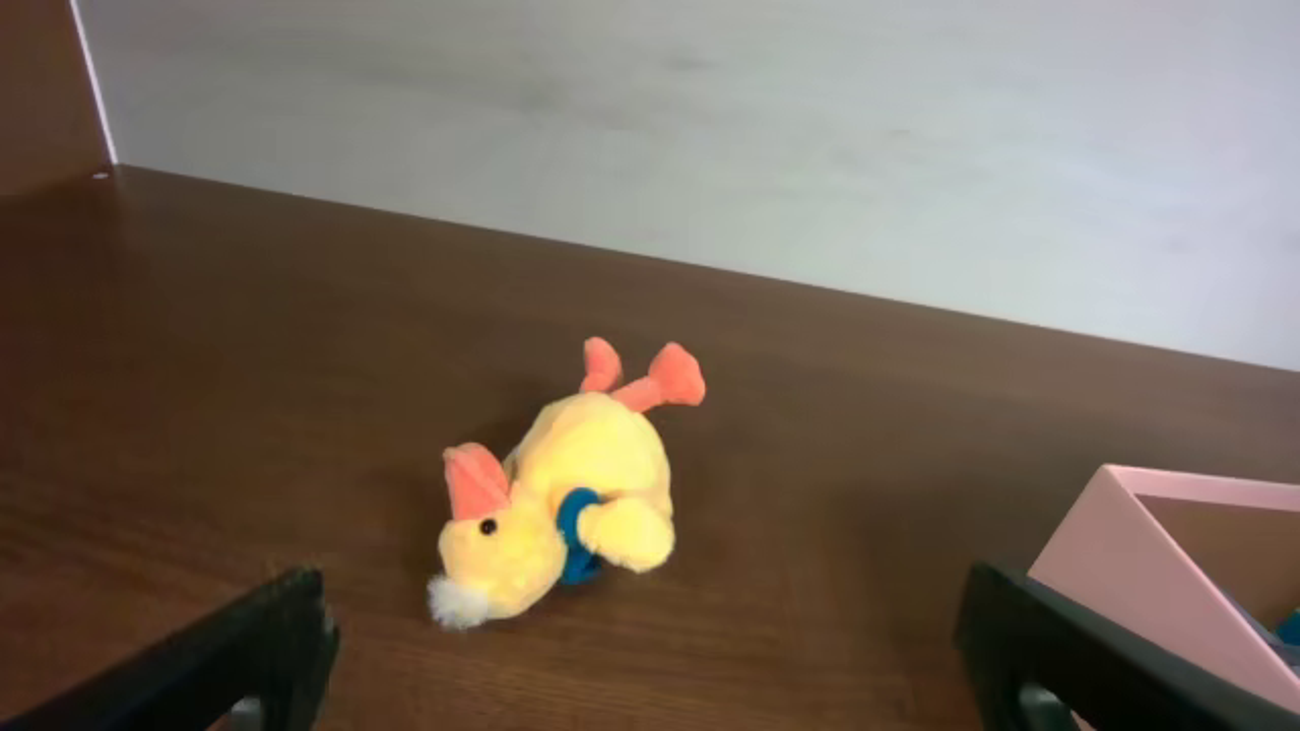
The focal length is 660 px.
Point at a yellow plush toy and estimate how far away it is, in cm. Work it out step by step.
Location: (561, 508)
Edge pixels: (446, 473), (670, 497)
Size in the image = √((670 - 446)² + (497 - 473)²) = 225 px
Real size ≈ 9.5 cm
Distance from the camera = focal length · real size / size in the image = 660 · 9.5 / 225 = 27.9 cm
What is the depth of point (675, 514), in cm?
33.6
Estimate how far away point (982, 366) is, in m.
0.529
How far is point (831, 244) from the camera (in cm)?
59.5
